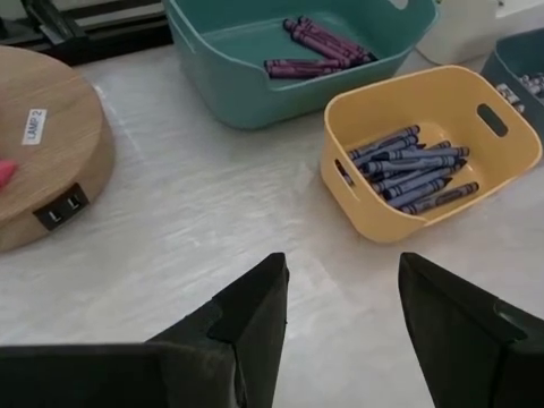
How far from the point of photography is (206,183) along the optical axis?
0.277 m

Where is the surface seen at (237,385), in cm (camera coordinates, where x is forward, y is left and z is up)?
(6.1, 0.6, -3.0)

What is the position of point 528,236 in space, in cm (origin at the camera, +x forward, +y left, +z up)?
(29.1, -21.9, -2.7)

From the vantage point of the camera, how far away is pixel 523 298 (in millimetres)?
261

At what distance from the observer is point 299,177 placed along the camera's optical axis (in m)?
0.292

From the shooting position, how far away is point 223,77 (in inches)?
9.95

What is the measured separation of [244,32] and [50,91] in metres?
0.181

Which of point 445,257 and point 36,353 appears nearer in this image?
point 36,353

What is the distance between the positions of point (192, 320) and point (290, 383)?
171mm

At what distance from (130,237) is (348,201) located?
0.485 feet

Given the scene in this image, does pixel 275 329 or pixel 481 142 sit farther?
pixel 481 142

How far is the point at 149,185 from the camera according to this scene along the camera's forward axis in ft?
0.884

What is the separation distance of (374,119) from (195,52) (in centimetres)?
14.3

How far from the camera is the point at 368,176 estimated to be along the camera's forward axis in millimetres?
288

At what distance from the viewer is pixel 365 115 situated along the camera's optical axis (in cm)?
28.0

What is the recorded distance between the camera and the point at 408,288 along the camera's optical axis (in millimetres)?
94

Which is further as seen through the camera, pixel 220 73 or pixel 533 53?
pixel 533 53

